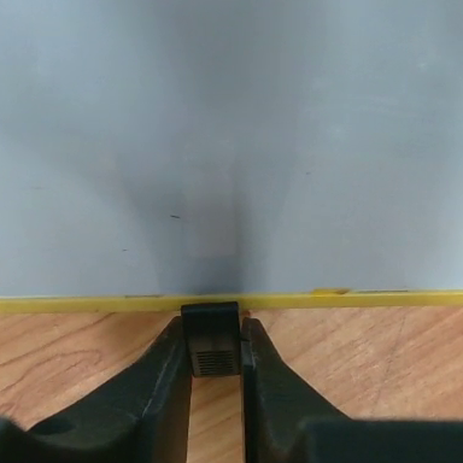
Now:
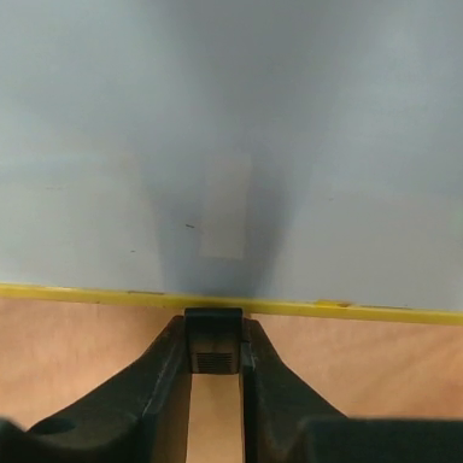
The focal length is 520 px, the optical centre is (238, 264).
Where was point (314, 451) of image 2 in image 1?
on the gripper
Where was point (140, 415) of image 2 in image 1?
on the gripper
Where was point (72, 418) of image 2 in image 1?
on the gripper
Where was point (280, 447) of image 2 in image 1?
on the gripper
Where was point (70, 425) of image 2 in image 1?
on the gripper
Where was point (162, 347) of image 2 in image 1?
on the gripper
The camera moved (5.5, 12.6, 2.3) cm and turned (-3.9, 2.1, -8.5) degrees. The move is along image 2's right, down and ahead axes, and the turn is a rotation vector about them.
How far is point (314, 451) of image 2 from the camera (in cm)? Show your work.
Same point in image 1: it moves with the camera, so can't triangulate
Estimated depth: about 3.5 cm
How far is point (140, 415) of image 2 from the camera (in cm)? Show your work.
Same point in image 1: it moves with the camera, so can't triangulate
Estimated depth: about 8.0 cm
